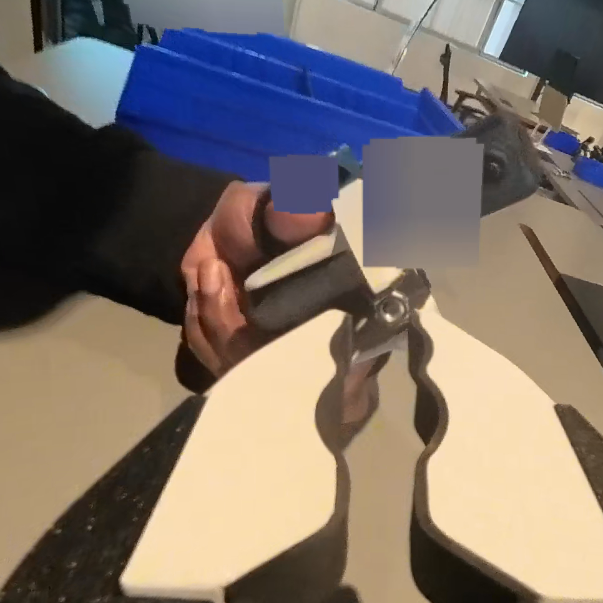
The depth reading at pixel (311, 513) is 2.7 inches.
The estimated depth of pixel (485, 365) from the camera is 3.8 inches.
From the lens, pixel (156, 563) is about 2.6 inches away.
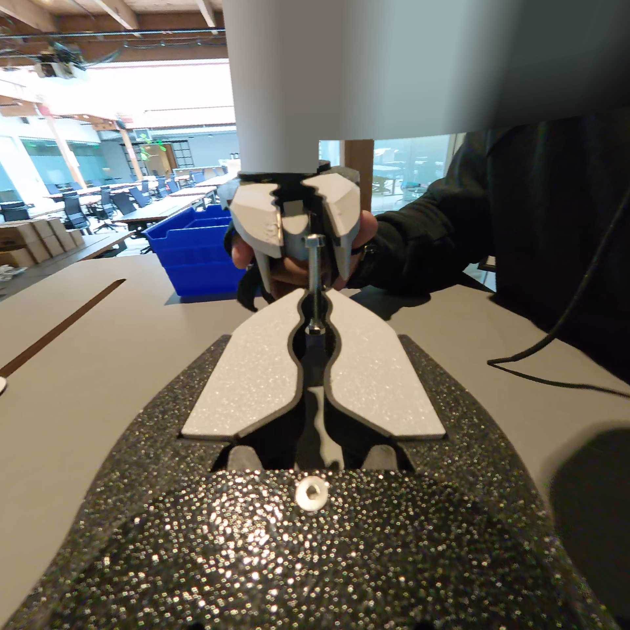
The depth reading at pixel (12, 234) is 74.2 inches.
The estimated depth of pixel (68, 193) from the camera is 181.1 inches.
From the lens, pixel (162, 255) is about 14.4 inches away.
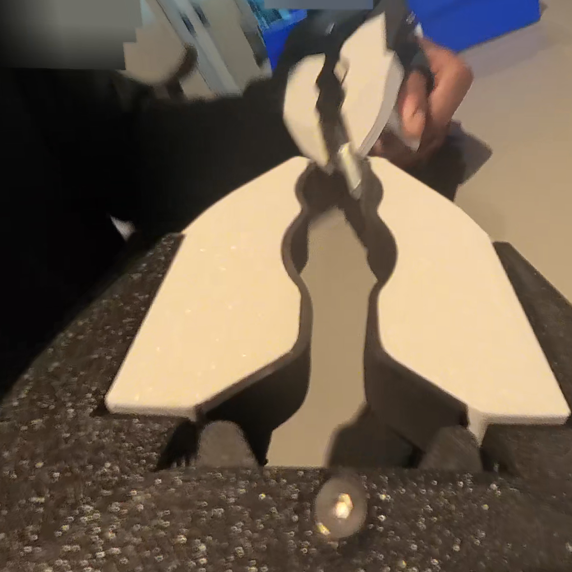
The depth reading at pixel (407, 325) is 3.0 inches.
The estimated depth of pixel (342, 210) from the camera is 12.6 inches.
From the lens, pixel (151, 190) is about 16.7 inches away.
